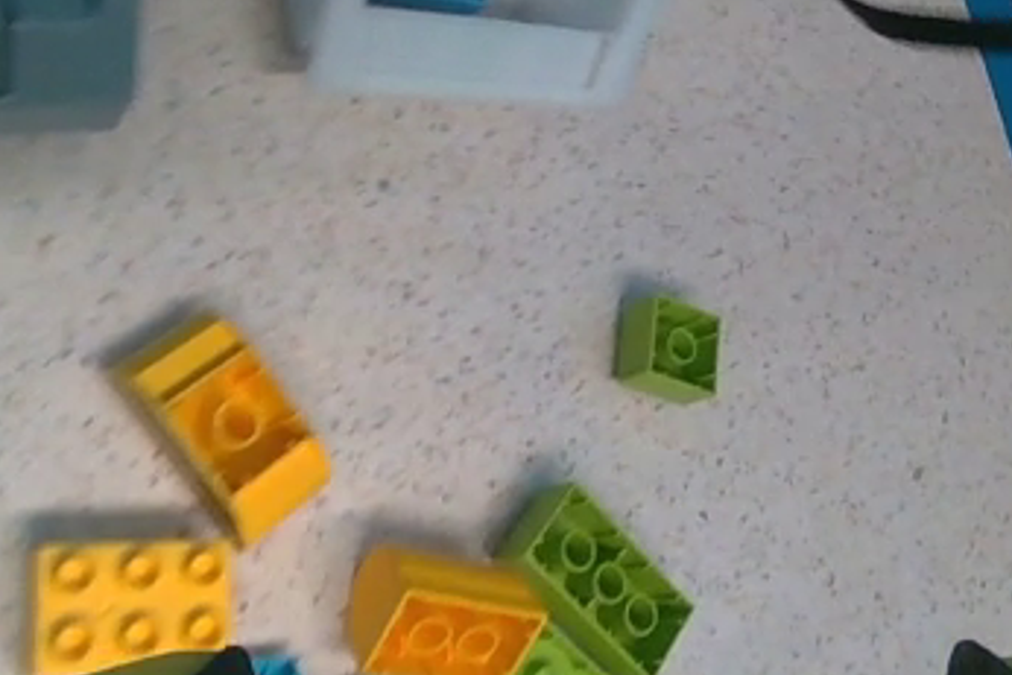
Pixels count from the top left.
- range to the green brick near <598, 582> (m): 0.378
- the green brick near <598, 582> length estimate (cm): 6.7
